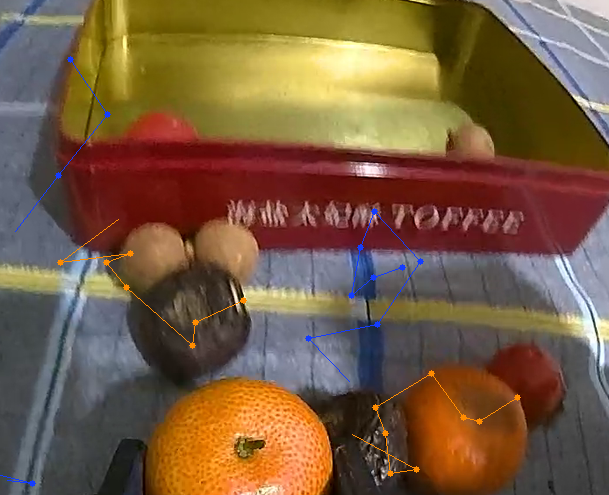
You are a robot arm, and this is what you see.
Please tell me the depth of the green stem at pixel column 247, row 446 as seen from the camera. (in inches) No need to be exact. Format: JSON {"answer_in": 4}
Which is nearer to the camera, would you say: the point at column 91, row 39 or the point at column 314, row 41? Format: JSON {"answer": "point at column 91, row 39"}
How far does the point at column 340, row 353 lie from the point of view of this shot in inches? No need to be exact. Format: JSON {"answer_in": 7}
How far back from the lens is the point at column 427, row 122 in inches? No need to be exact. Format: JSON {"answer_in": 12}
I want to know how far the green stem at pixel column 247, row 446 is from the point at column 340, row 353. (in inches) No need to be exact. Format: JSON {"answer_in": 3}
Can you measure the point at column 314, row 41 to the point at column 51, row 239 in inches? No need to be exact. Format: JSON {"answer_in": 8}
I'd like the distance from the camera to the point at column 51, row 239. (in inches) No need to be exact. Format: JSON {"answer_in": 8}
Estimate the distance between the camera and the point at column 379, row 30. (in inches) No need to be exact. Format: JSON {"answer_in": 13}
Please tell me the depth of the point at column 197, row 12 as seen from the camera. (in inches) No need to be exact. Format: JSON {"answer_in": 12}
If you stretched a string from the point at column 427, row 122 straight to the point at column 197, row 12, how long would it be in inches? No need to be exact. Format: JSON {"answer_in": 6}
